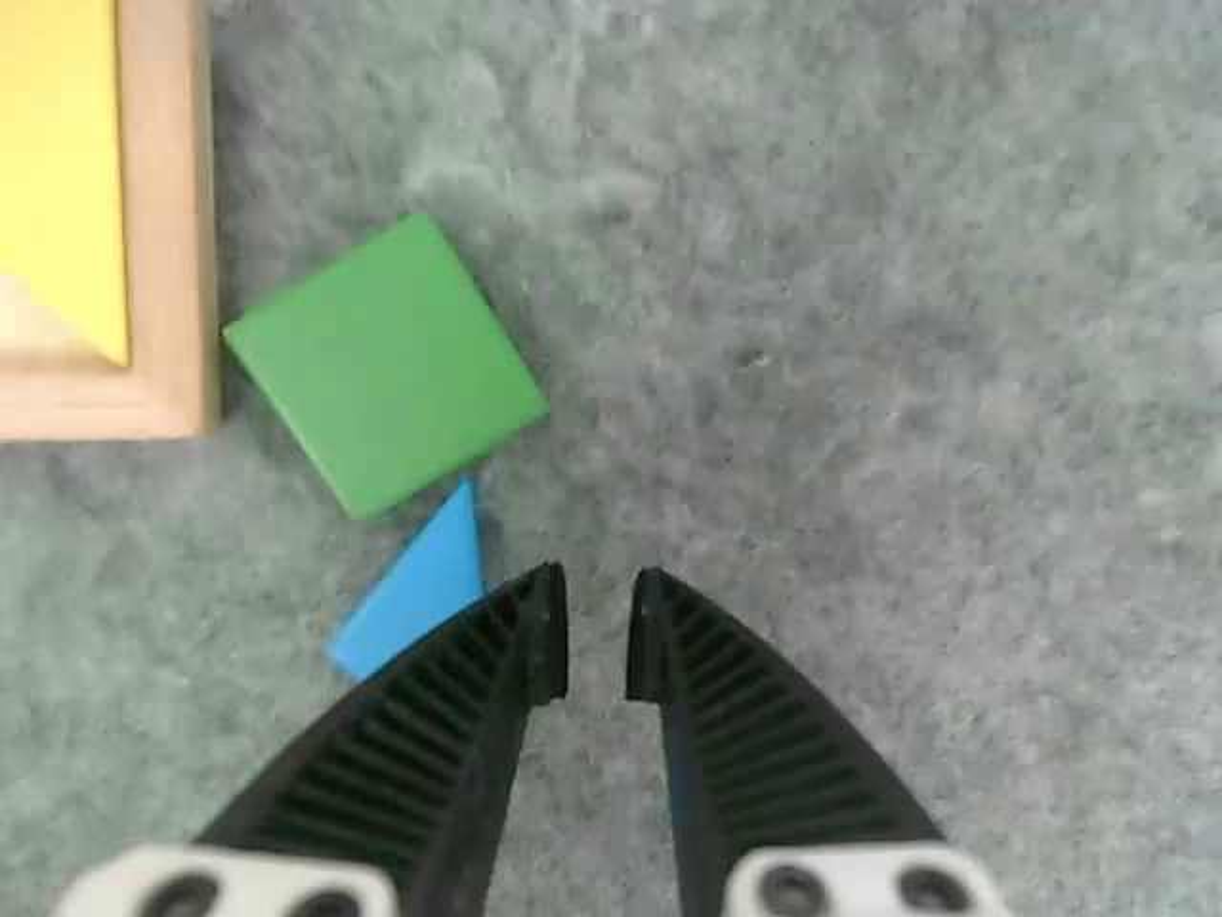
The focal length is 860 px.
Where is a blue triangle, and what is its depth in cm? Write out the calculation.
Pixel: (417, 583)
Endpoints: (352, 680), (476, 532)
Size in the image = √((476 - 352)² + (680 - 532)²) = 193 px
Actual size ≈ 3.0 cm
Distance from the camera = focal length · actual size / size in the image = 860 · 3.0 / 193 = 13.4 cm
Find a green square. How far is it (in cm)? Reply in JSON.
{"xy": [386, 362], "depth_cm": 13.1}
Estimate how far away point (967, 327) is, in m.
0.151
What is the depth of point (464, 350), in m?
0.132
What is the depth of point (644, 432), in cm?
14.5
